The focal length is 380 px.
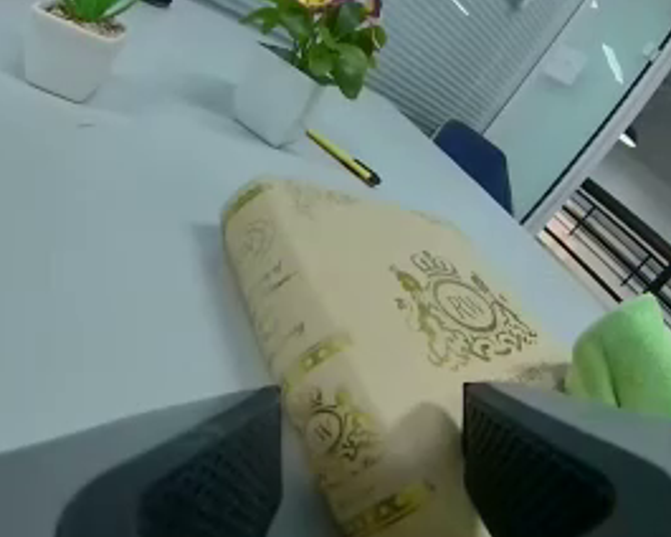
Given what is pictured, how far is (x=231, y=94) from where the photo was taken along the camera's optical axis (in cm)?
33.9

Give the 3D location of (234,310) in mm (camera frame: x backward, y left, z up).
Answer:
(-160, 42, -18)

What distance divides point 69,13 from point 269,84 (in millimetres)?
149

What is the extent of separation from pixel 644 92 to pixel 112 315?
2.400 metres

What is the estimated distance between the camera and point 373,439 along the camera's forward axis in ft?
0.335

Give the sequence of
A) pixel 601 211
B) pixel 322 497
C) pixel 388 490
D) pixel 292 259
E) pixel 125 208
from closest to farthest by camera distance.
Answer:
pixel 388 490 → pixel 322 497 → pixel 292 259 → pixel 125 208 → pixel 601 211

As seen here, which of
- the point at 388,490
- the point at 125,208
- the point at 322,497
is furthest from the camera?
the point at 125,208

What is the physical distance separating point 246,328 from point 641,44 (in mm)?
2280

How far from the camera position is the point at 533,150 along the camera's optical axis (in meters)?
1.620

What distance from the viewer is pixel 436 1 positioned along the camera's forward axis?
2.630 feet

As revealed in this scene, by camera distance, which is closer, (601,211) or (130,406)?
(130,406)

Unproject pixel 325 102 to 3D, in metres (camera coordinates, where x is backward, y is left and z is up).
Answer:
(-0.515, 0.017, 0.238)

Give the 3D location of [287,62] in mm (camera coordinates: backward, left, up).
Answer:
(-259, 38, 154)

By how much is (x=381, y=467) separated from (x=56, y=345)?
10.1 centimetres

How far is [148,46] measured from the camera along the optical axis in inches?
12.37

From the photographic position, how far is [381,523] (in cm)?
9.5

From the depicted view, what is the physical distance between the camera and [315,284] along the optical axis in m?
0.133

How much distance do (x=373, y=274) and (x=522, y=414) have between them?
8.5cm

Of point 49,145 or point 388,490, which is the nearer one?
point 388,490

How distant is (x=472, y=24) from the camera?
2.921ft

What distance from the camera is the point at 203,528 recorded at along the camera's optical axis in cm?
6.5

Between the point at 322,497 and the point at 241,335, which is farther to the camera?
the point at 241,335

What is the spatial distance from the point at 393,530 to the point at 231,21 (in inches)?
30.86
